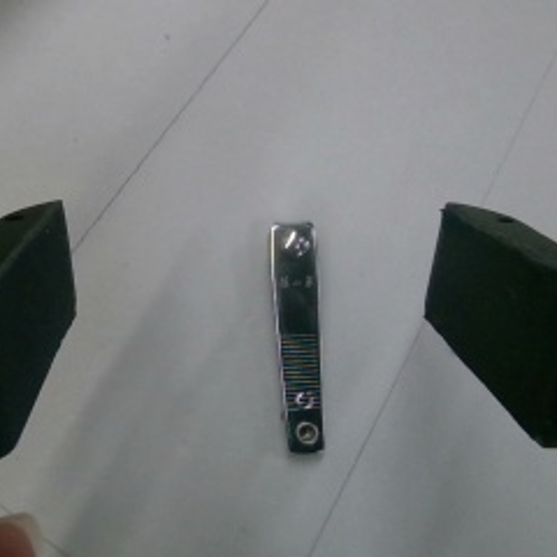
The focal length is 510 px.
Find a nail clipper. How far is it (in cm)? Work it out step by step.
Position in the image: (295, 335)
Edges: (291, 223), (303, 452)
Size in the image = sqrt((303 - 291)^2 + (452 - 223)^2) = 229 px
Real size: about 5.7 cm
Distance = focal length * real size / size in the image = 510 * 5.7 / 229 = 12.7 cm
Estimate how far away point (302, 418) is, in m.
0.121
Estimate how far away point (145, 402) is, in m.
0.127
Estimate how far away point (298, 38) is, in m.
0.167
